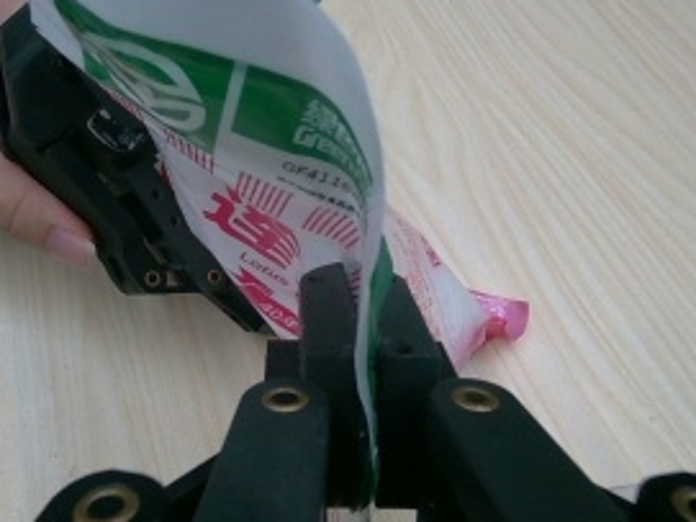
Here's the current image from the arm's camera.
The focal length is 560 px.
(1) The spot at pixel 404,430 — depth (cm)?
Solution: Around 7.9 cm
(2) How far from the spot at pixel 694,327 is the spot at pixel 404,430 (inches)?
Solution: Around 9.1 in
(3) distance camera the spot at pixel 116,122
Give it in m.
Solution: Around 0.160 m
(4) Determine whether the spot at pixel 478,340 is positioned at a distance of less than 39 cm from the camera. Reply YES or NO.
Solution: YES
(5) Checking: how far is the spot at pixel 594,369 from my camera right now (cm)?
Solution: Around 24.2 cm
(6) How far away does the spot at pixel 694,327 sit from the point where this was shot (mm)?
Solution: Around 260 mm
